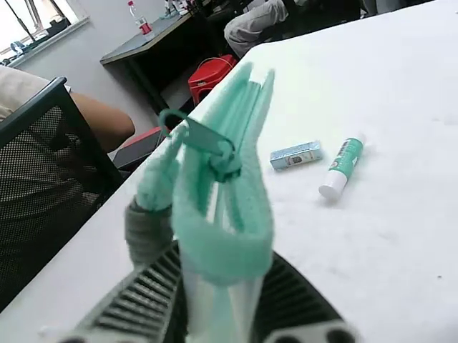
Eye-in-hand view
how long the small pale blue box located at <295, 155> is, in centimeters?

close to 5.6 cm

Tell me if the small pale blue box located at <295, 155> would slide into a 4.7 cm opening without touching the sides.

Yep.

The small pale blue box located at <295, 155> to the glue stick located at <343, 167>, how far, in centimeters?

That's roughly 5.9 cm.

